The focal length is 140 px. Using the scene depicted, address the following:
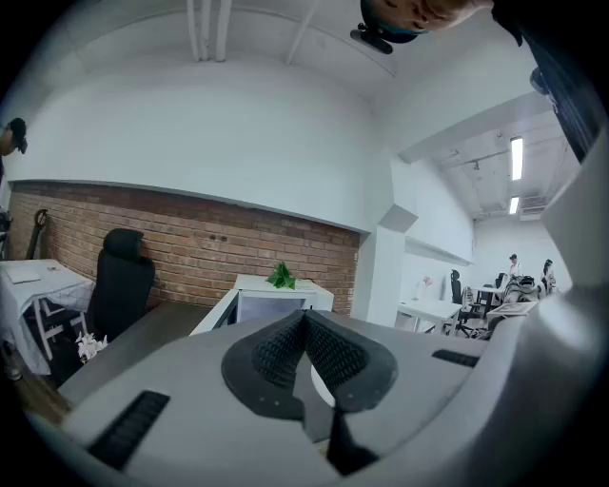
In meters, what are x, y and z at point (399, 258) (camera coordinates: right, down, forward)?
(0.865, 0.148, 1.177)

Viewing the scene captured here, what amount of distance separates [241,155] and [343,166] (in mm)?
760

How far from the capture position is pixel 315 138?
961 mm

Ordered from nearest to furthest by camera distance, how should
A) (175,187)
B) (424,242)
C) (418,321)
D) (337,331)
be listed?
(337,331) < (175,187) < (424,242) < (418,321)

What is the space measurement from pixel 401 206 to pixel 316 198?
26.77 inches

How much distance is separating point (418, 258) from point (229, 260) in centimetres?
220.9

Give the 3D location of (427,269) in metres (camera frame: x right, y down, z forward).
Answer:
(1.884, 0.423, 1.790)

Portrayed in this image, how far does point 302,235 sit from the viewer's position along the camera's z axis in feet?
3.41

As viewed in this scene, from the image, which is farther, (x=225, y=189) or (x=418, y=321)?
(x=418, y=321)

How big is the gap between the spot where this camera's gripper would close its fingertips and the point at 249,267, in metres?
0.87

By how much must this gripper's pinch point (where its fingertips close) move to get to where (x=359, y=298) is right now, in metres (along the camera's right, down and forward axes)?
(0.452, 0.423, 1.019)

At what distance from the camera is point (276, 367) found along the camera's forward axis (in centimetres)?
6.8

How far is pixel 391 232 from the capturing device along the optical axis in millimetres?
1149

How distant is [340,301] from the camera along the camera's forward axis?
1.14 m

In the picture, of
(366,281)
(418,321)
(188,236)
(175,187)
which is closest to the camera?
(175,187)

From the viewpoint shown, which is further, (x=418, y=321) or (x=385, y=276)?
(x=418, y=321)

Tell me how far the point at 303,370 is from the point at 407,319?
1961 millimetres

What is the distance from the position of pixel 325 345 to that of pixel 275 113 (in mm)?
1305

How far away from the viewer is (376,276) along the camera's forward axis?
1.06 m

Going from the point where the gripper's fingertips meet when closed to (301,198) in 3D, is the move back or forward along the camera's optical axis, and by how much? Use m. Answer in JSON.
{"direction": "forward", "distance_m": 0.787}

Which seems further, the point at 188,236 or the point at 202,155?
the point at 188,236

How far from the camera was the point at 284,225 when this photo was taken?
0.99 meters

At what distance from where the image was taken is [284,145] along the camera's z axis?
0.86 metres

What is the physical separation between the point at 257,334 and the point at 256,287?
54.9 cm

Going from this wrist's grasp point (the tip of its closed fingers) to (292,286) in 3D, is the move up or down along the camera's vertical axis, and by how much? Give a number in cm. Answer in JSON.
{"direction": "down", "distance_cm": 14.7}

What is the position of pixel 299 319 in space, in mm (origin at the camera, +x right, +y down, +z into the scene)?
(-4, 56, 97)

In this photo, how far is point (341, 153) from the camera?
1.05 metres
